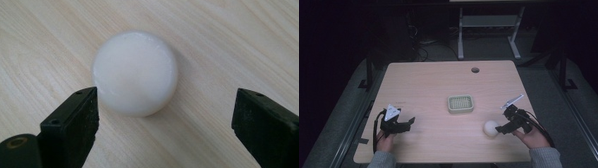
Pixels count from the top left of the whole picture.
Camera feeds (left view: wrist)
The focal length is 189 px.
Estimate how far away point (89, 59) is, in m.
0.173
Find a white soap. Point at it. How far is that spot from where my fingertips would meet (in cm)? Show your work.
Where the fingertips would meet: pixel (161, 94), depth: about 11.2 cm
White soap: pixel (134, 72), depth: about 13.3 cm
Forward = object depth - fingertip depth = 13.3 - 11.2 = 2.1 cm
Right of the fingertips: about -1.7 cm
Down from the fingertips: about -1.5 cm
Straight-line distance = sqrt(forward^2 + right^2 + down^2) = sqrt(2.1^2 + (-1.7)^2 + (-1.5)^2) = 3.1 cm
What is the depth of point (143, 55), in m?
0.135
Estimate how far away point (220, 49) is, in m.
0.168
